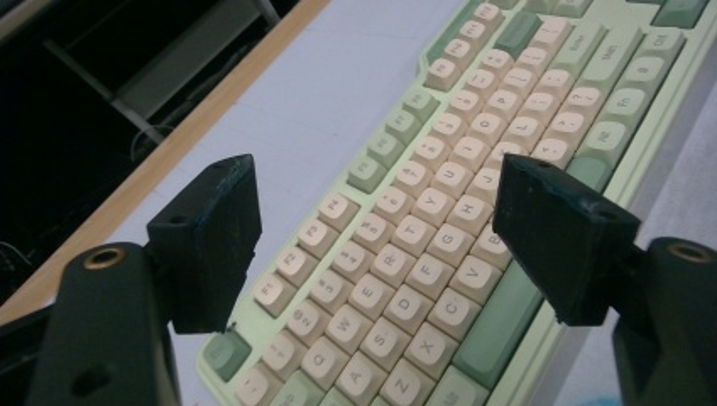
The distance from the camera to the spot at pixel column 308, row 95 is 0.342 meters.
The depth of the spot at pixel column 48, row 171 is 1.298 meters.
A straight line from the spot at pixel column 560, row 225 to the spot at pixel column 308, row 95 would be 0.298 meters long.
